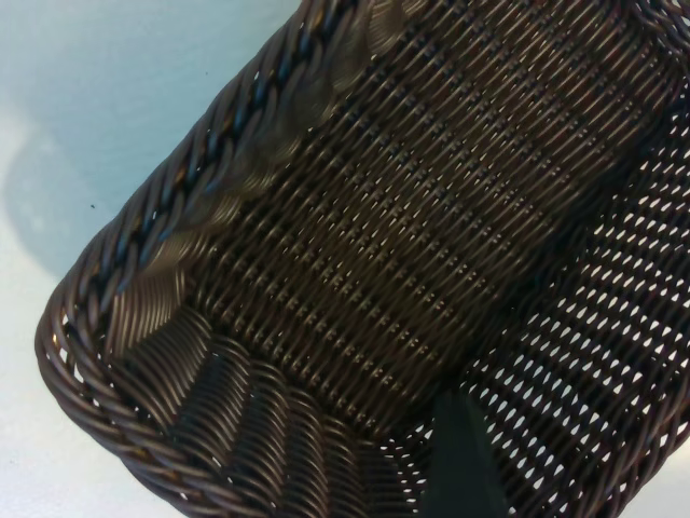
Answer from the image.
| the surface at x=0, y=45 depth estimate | 176 mm |
